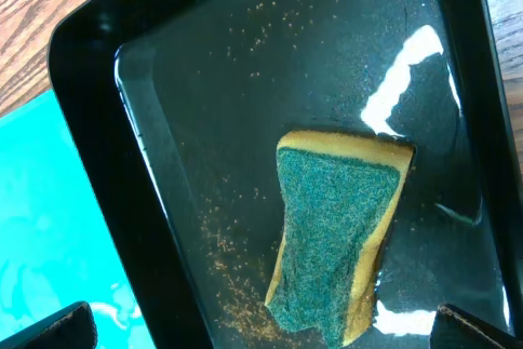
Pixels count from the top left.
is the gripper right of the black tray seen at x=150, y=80 Yes.
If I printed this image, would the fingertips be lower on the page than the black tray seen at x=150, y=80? Yes.
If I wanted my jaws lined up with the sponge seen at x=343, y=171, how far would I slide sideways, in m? Roughly 0.031 m right for the sponge seen at x=343, y=171.
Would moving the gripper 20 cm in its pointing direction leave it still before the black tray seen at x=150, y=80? No.
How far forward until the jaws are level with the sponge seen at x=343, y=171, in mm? About 54 mm, forward only.
